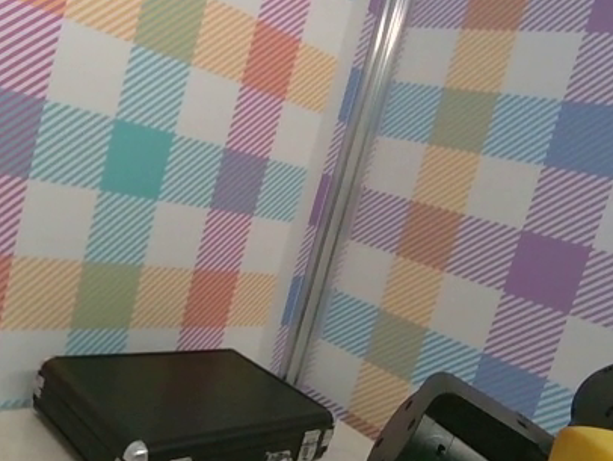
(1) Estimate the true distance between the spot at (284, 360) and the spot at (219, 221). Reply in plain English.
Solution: The actual distance between the spot at (284, 360) and the spot at (219, 221) is close to 31.0 centimetres.
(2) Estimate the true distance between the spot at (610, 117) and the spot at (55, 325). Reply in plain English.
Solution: The actual distance between the spot at (610, 117) and the spot at (55, 325) is close to 72.8 centimetres.
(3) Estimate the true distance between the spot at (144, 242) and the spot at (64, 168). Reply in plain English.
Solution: The actual distance between the spot at (144, 242) and the spot at (64, 168) is close to 15.1 centimetres.
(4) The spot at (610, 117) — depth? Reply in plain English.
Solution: The spot at (610, 117) has a depth from the camera of 77.7 centimetres.
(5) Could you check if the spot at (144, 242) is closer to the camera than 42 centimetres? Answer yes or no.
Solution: No.
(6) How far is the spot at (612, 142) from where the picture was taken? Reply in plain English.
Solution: The distance between the lens and the spot at (612, 142) is 77.3 centimetres.
